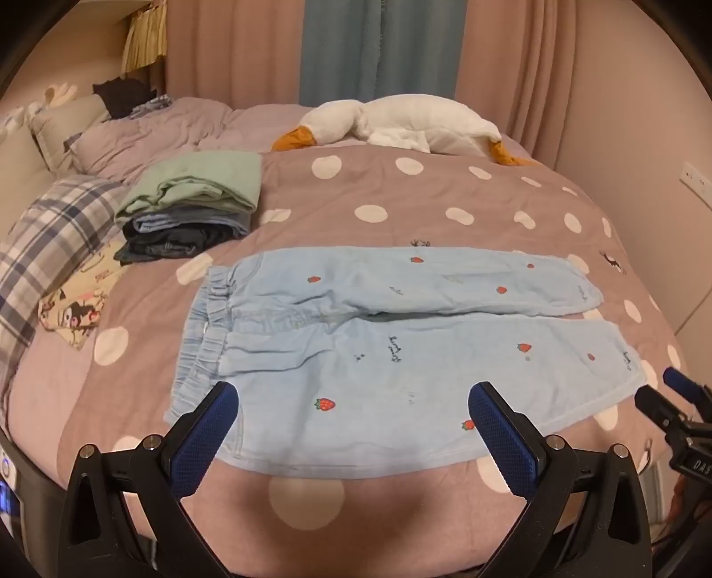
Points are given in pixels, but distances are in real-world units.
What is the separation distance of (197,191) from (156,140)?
634mm

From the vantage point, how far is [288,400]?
0.832ft

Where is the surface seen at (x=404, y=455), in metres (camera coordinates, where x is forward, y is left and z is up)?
(0.226, -0.046, -0.141)

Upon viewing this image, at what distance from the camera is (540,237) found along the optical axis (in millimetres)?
532

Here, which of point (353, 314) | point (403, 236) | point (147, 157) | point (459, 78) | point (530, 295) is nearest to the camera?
point (353, 314)

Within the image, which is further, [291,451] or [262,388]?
[262,388]

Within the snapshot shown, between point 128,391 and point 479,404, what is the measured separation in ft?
1.193

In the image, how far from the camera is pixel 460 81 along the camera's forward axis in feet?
3.123

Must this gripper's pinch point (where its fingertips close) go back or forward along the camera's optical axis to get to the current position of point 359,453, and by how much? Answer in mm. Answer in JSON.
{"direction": "forward", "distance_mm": 95}

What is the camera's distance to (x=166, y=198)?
33.5cm

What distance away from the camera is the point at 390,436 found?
23.8 cm

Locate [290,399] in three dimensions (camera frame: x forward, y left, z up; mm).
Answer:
(254, 64, -93)

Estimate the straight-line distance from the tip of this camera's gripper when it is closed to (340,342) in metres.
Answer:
0.170

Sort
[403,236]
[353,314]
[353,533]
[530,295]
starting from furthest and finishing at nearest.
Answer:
[403,236]
[530,295]
[353,314]
[353,533]

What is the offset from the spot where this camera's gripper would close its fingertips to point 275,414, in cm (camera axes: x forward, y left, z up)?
(11.1, 7.7, -7.2)

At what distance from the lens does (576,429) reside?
23.2cm

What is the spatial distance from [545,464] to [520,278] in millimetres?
429

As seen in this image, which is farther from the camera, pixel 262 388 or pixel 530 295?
pixel 530 295

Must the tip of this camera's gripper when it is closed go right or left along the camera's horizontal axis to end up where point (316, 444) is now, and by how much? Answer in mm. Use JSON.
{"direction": "left", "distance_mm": 35}

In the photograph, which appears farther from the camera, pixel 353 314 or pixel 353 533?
pixel 353 314

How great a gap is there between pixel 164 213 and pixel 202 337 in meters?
0.245

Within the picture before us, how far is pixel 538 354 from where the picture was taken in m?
0.310

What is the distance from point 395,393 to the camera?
26.8 cm

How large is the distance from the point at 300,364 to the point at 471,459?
20.4cm

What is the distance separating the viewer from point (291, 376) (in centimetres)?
27.1

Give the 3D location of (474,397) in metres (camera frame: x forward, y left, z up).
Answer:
(0.100, -0.049, -0.038)

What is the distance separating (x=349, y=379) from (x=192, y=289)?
0.276 m
